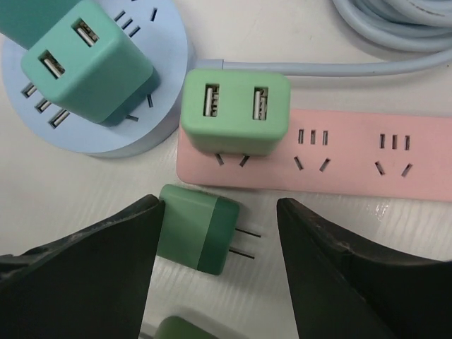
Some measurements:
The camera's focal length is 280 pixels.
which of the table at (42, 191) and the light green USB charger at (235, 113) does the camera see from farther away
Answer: the table
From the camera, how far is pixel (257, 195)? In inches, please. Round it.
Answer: 7in
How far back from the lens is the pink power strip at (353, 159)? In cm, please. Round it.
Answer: 14cm
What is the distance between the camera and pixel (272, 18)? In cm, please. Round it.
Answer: 18cm
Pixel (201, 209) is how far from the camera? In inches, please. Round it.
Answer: 6in
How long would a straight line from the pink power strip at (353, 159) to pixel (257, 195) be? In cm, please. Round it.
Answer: 6cm
